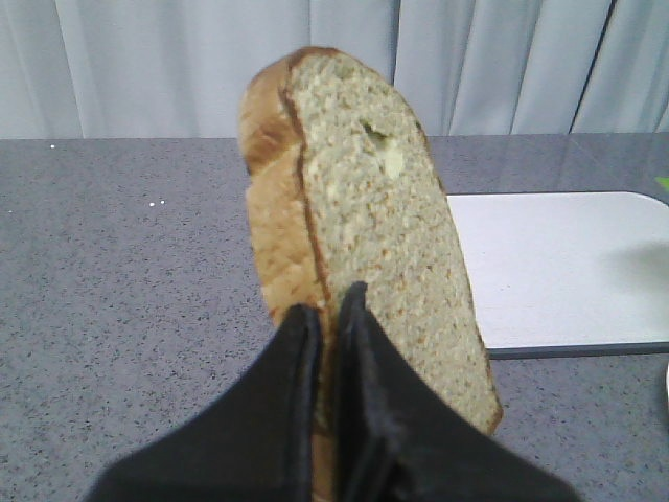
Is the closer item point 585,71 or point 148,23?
point 148,23

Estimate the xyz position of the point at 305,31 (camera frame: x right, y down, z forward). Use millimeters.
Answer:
(-38, -251, 660)

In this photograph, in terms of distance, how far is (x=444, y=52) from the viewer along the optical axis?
2.276 feet

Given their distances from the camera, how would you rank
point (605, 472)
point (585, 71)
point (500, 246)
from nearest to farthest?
point (605, 472)
point (500, 246)
point (585, 71)

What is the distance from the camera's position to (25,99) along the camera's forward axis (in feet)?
2.23

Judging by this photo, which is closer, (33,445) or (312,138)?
(312,138)

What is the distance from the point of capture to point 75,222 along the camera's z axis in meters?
0.55

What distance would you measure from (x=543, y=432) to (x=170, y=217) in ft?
1.35

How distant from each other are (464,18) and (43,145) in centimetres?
58.5

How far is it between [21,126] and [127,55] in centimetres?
18.2

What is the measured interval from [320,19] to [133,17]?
0.23 m

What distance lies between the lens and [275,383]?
0.275 ft

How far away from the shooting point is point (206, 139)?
2.393 feet

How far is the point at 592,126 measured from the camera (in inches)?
30.78

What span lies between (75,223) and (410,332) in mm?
496

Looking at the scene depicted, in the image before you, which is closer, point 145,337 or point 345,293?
point 345,293

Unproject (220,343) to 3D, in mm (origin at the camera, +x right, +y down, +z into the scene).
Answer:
(-92, 92, 410)

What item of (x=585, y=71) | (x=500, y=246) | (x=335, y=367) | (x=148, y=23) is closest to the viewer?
(x=335, y=367)

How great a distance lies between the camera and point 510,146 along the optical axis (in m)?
0.73

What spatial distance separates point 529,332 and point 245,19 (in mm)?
499

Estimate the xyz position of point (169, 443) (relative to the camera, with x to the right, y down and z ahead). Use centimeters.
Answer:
(-2.0, 2.7, 6.4)

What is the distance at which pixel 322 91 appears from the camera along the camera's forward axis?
141 millimetres

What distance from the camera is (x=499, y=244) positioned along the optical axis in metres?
0.52
